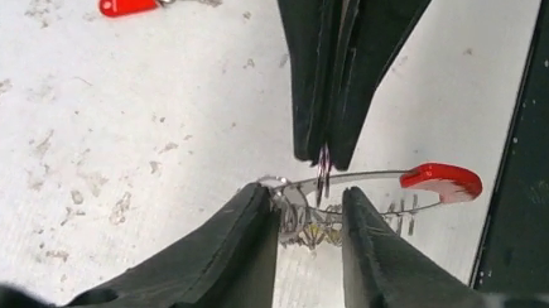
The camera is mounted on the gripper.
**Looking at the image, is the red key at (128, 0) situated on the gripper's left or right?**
Left.

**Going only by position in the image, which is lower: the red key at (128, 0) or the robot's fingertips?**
The robot's fingertips.

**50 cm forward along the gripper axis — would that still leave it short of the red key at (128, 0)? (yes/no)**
No.

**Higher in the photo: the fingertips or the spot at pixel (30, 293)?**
The fingertips.

